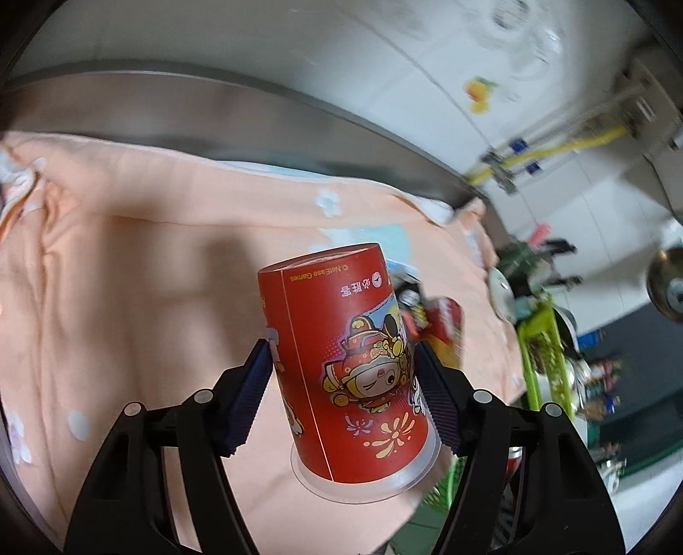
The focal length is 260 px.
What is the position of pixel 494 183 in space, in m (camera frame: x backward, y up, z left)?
(-0.699, 0.296, -0.478)

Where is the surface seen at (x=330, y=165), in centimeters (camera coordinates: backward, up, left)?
(-35.8, 16.2, 1.9)

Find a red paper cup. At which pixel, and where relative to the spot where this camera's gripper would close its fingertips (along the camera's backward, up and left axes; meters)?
(342, 363), offset (0.037, 0.003, 0.000)

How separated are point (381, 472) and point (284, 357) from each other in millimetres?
70

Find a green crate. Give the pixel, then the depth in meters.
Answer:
[547, 354], 0.598 meters

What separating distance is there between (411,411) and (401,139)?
1.299 feet

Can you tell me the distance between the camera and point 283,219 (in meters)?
0.295

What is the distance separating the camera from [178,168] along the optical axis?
0.659 feet

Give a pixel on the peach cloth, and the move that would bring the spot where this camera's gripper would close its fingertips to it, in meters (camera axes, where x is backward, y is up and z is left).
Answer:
[127,278], offset (-0.035, 0.034, 0.180)

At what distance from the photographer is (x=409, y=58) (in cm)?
22.2

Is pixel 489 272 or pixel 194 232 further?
pixel 489 272

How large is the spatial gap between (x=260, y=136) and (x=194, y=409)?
0.279 metres

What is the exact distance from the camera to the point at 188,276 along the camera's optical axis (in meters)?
0.206

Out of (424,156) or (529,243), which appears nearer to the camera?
(424,156)

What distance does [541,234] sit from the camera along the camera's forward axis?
668 millimetres

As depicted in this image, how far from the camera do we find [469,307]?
22.19 inches

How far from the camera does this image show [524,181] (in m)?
0.659

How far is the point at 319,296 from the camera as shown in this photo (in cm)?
9.3

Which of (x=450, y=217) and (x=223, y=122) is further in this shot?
(x=450, y=217)

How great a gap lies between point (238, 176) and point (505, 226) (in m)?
0.815
